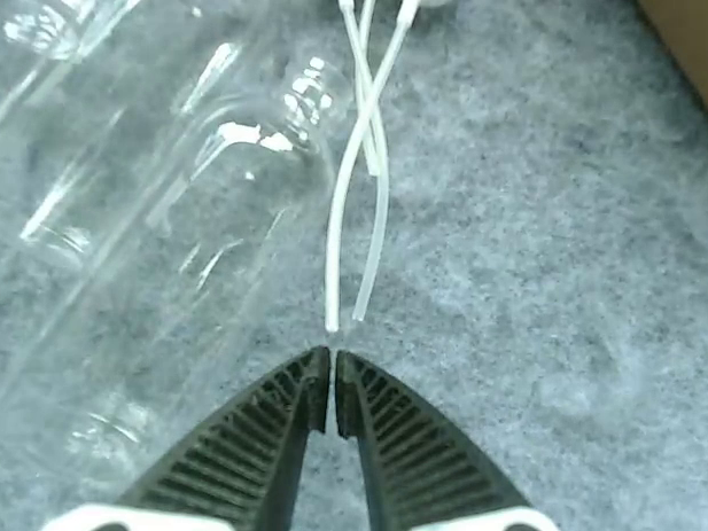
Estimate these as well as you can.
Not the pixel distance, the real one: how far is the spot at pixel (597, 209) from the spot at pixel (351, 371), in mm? 84 mm
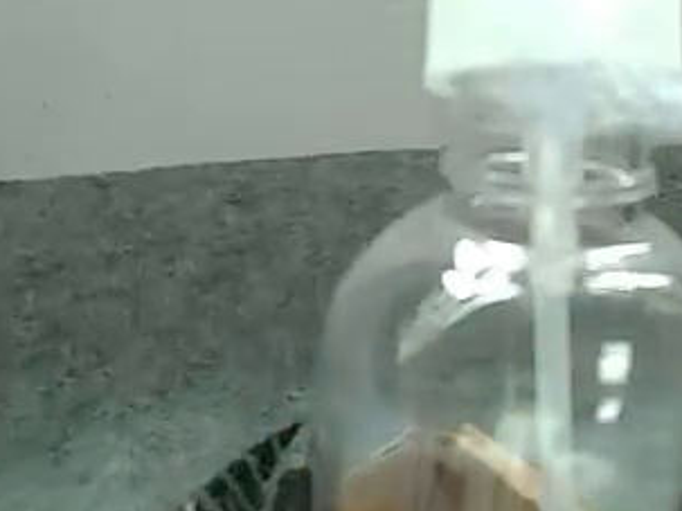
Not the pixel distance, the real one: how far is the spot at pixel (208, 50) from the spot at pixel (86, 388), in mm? 114 mm
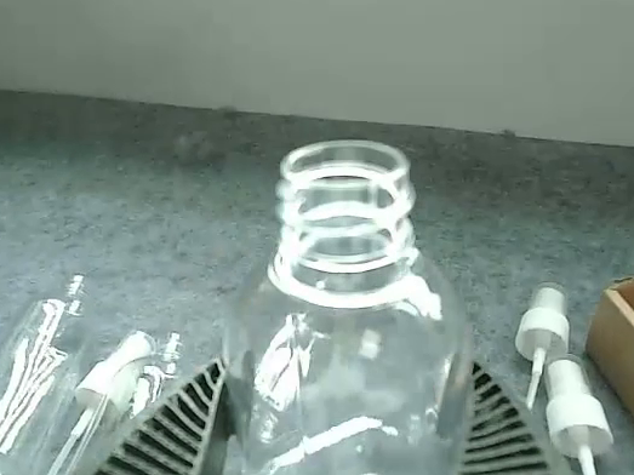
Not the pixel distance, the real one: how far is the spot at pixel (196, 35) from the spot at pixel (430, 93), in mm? 214 mm
